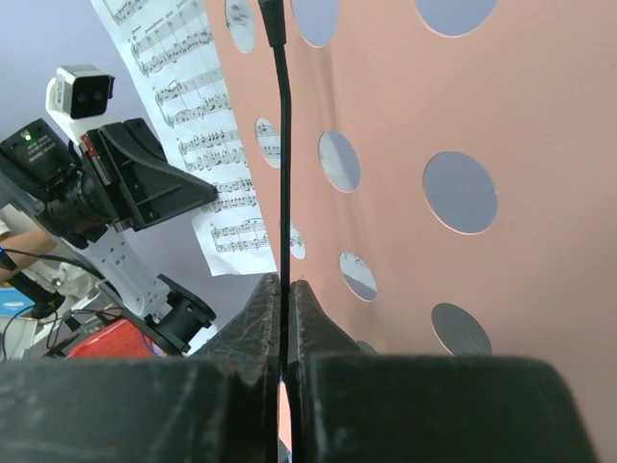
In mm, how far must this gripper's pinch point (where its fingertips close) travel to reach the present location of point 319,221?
29

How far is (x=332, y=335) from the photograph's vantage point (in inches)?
3.63

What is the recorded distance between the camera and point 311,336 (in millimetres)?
90

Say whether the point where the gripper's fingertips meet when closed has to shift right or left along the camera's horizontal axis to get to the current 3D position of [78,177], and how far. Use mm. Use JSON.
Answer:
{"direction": "left", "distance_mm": 229}

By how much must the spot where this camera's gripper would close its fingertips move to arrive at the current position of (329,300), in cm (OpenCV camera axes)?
(1.7, 1.0, 3.1)

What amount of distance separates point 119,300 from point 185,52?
16.56 inches

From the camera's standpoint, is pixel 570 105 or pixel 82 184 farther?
pixel 82 184

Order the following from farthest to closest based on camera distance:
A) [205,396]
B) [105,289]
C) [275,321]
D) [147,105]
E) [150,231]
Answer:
1. [150,231]
2. [105,289]
3. [147,105]
4. [275,321]
5. [205,396]

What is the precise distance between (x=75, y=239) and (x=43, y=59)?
0.251 meters

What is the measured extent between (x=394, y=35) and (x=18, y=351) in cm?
68.2

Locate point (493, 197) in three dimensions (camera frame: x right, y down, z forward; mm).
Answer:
(40, -7, 92)

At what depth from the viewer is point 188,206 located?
15.17 inches

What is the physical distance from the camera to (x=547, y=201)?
8.2 centimetres

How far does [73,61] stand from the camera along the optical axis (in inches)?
21.09

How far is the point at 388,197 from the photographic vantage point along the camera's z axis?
0.122 metres

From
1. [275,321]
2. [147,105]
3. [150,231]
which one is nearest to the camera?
[275,321]

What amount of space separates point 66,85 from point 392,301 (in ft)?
1.195

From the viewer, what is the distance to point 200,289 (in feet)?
2.681

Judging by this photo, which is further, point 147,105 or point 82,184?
point 82,184

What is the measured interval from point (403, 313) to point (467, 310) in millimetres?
29

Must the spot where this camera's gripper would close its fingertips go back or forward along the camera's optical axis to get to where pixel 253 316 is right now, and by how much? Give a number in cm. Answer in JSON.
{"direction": "back", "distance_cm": 4.6}

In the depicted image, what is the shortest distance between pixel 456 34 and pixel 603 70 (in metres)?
0.028

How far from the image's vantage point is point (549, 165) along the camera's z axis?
79 mm

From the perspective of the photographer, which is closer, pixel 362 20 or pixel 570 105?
pixel 570 105

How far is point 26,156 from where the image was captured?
40.7 cm

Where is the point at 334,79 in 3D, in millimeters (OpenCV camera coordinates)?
(7, -44, 121)

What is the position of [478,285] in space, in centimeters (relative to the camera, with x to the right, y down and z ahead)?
(4.3, 1.4, 10.6)
